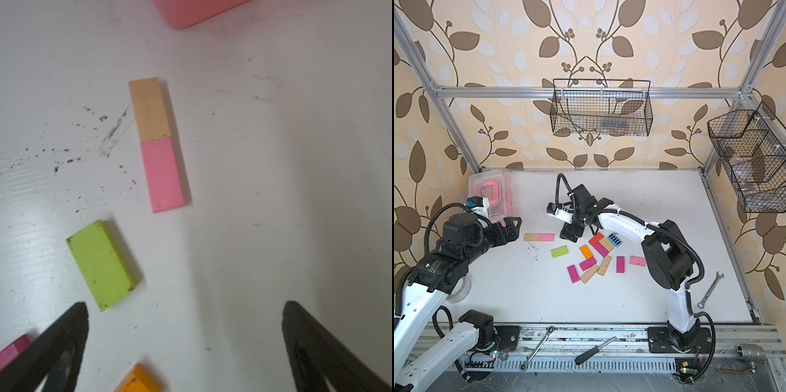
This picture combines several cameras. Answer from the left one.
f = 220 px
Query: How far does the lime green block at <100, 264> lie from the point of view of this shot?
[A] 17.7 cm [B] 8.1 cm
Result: A
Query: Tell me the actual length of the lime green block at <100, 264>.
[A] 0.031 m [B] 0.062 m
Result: B
